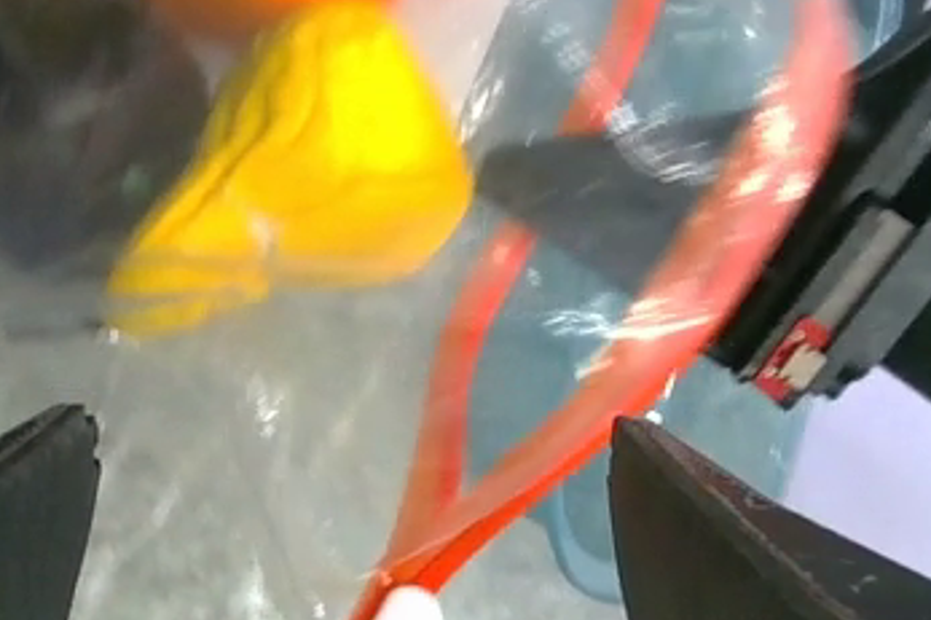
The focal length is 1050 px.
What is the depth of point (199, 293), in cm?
22.2
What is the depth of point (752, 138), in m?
0.167
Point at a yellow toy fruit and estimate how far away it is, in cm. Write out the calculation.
Position in the image: (328, 181)
Edges: (248, 58), (299, 285)
Apparent size = sqrt((299 - 248)^2 + (285 - 58)^2) = 233 px
Real size: about 5.0 cm
Distance from the camera = focal length * real size / apparent size = 1050 * 5.0 / 233 = 22.5 cm
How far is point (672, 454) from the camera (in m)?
0.125
